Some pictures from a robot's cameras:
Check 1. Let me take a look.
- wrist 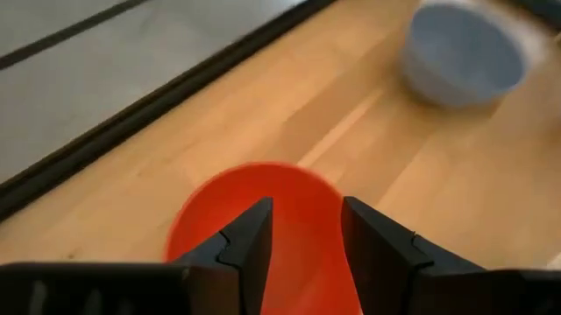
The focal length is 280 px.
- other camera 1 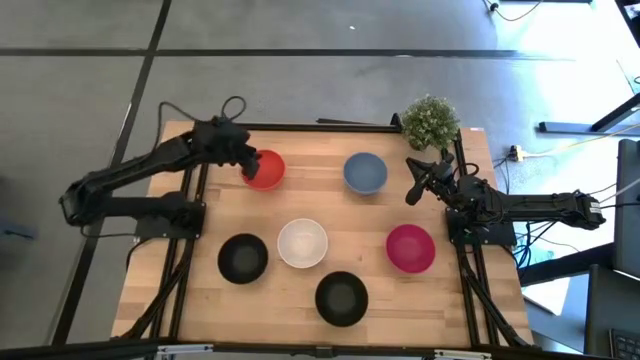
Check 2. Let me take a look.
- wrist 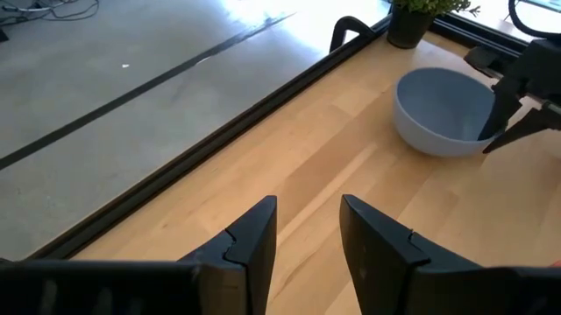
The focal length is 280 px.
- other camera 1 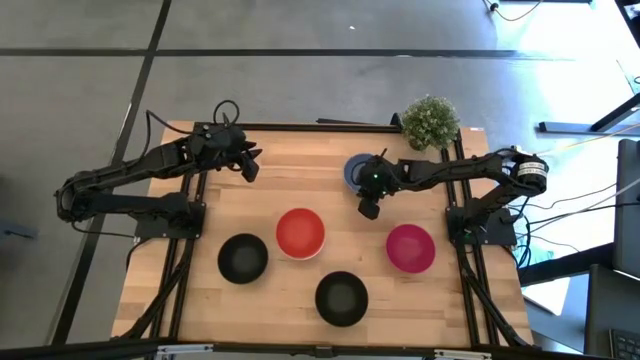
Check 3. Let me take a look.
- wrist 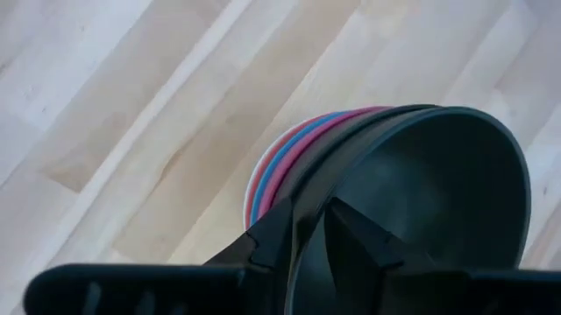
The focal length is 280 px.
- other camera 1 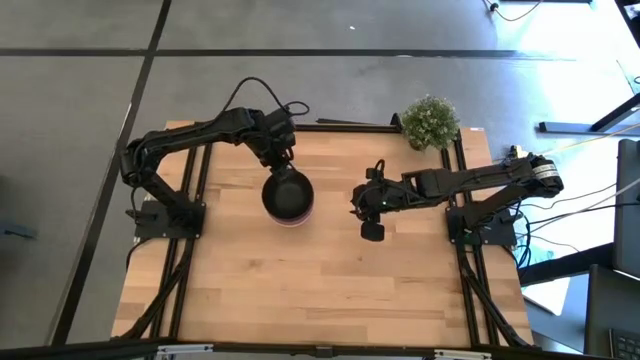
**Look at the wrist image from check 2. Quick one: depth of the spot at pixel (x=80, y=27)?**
Around 216.5 centimetres.

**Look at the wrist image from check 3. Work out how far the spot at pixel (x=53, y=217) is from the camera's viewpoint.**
About 23.4 centimetres.

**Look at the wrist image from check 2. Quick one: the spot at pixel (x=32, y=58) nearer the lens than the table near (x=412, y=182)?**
Nope

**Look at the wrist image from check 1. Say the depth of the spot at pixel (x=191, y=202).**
Roughly 21.4 centimetres from the viewpoint.

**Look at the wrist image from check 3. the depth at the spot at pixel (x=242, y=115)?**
Its depth is about 26.4 centimetres.

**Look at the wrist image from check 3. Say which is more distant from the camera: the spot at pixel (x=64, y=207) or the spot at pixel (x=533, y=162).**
That's the spot at pixel (x=533, y=162).

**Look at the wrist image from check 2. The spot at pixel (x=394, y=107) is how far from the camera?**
It's 39.1 centimetres away.

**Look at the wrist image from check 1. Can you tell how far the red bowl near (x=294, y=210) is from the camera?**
About 27.1 centimetres.

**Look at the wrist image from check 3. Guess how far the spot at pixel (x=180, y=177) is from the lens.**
Around 25.6 centimetres.

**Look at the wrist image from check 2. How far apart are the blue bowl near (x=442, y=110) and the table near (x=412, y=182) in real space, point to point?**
They're about 14.4 centimetres apart.

